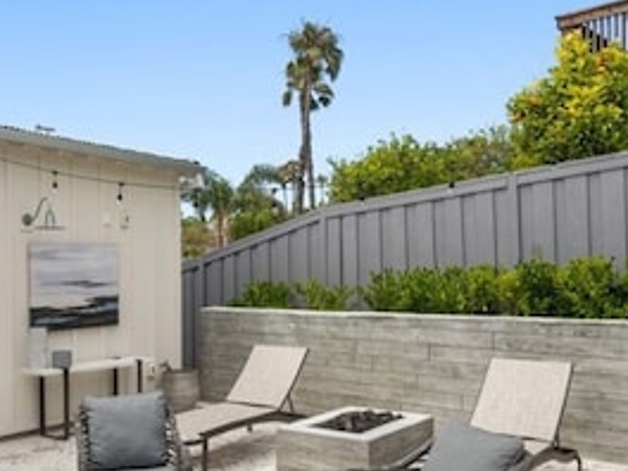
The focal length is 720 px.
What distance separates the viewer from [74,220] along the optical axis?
7707mm

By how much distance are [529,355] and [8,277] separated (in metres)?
5.12

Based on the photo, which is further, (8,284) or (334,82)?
(334,82)

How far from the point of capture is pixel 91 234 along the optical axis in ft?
25.9

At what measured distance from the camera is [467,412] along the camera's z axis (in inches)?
288

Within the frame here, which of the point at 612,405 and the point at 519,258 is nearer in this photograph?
the point at 612,405

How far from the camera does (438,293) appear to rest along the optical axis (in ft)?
26.0

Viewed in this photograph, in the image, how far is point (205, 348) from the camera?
927 centimetres

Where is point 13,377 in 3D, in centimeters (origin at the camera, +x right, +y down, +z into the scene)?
(-311, 146, 691)

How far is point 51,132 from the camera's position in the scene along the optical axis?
7.55 metres

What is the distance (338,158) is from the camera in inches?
503

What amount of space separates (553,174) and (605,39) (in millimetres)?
3520

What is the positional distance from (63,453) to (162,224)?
336 centimetres

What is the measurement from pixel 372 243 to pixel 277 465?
3.84 meters

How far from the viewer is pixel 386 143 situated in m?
11.3

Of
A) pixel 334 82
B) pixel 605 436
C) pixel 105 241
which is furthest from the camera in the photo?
pixel 334 82

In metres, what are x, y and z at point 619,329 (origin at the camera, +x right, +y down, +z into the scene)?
(2.54, 0.82, 6.76)

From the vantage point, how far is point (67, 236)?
25.0 feet

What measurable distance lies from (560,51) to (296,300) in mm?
4567

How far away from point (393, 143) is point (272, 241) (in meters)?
2.65

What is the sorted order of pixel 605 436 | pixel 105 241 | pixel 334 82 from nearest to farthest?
pixel 605 436
pixel 105 241
pixel 334 82

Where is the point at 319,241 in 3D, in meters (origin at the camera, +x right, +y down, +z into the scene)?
(0.01, 0.09, 9.54)
